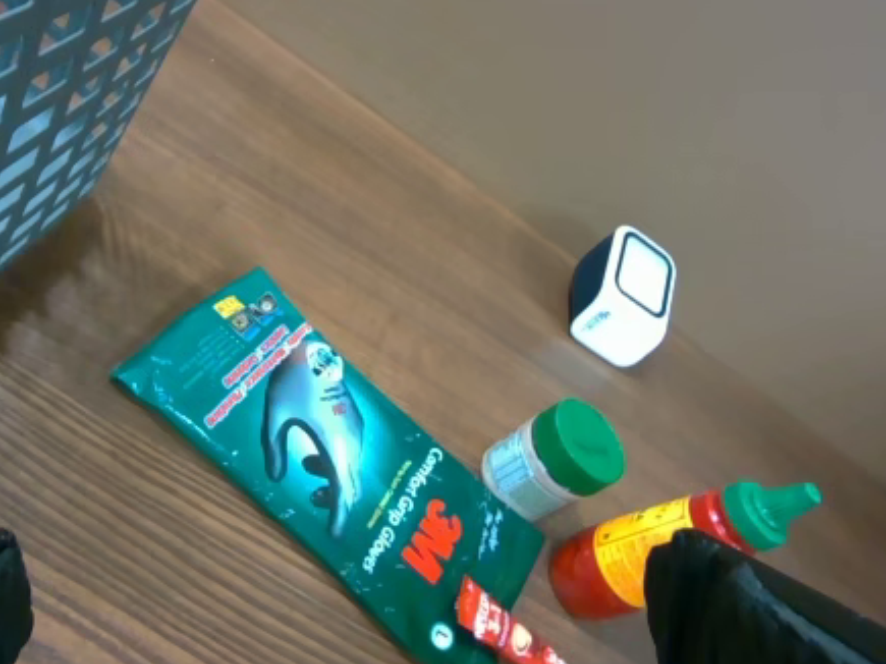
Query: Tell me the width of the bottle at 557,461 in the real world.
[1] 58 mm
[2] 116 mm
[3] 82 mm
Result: [1]
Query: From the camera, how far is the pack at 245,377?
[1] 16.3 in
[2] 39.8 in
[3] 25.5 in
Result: [1]
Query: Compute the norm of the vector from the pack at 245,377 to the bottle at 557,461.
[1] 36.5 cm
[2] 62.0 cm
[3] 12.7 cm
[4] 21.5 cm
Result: [4]
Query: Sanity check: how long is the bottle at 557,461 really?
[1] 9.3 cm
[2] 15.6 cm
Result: [1]
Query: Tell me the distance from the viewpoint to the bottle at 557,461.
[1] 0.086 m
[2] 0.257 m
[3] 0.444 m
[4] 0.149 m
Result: [3]
